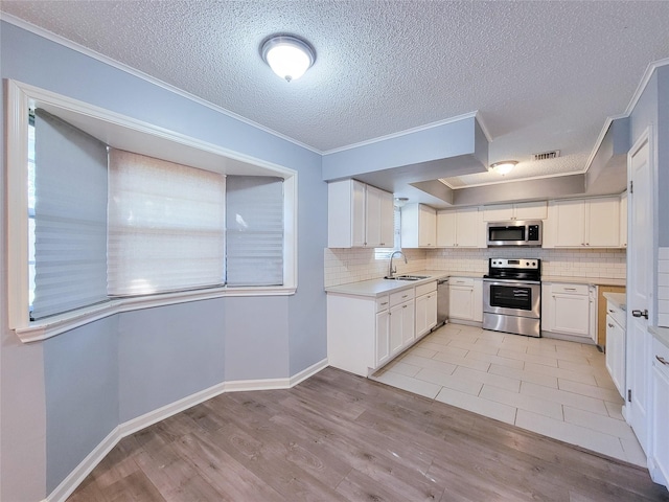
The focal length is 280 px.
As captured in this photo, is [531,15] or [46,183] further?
[46,183]

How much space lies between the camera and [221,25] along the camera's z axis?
1.37 m

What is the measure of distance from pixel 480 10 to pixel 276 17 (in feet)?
3.11

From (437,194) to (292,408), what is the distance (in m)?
3.54

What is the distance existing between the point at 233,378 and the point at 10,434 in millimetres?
1474

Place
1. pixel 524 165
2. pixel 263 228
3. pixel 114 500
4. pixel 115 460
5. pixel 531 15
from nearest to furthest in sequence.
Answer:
pixel 531 15
pixel 114 500
pixel 115 460
pixel 263 228
pixel 524 165

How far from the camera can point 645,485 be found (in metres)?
1.58

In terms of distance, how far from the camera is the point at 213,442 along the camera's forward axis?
1.96 metres

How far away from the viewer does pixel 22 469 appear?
1381 mm

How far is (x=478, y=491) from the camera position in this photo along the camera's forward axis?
5.12 feet

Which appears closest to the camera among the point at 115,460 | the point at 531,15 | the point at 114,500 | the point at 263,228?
the point at 531,15

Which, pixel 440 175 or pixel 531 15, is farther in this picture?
pixel 440 175

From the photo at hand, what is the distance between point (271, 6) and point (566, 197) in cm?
469

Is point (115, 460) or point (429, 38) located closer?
point (429, 38)

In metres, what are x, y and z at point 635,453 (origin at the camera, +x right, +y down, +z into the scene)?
(1.99, 1.34, 1.83)

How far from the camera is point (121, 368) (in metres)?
2.00

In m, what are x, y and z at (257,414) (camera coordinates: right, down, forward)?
(-0.63, 1.35, 2.28)

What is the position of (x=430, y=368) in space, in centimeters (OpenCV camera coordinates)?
(108, 133, 312)

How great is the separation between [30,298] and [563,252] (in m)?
6.16

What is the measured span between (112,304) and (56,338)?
400 mm

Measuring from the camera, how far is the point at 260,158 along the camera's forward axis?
99.3 inches

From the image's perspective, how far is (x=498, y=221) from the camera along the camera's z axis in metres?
4.74

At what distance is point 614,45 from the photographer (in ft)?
4.83
